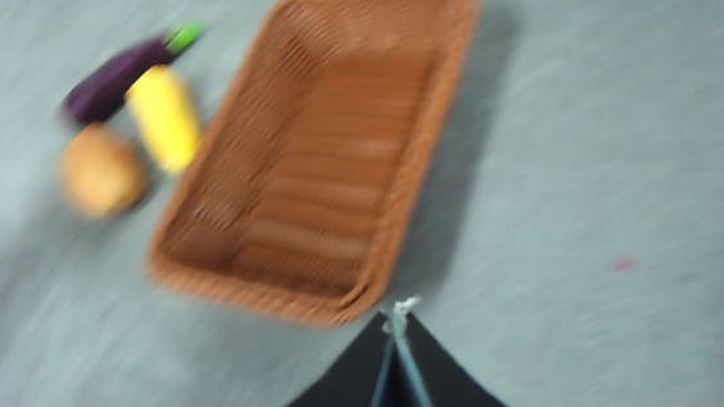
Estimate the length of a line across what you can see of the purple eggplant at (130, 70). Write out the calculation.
True span ≈ 15.4 cm
Edge pixels: (72, 118), (189, 23)
Span in pixels = √((189 - 72)² + (118 - 23)²) = 151 px
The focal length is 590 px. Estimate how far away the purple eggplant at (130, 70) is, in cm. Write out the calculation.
Depth = focal length × true span / span in pixels = 590 × 15.4 / 151 = 60.2 cm
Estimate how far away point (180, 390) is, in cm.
43.5
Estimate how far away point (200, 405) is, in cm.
42.3
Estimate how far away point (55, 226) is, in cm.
56.4
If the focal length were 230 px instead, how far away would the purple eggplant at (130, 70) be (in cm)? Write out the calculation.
Depth = focal length × true span / span in pixels = 230 × 15.4 / 151 = 23.5 cm
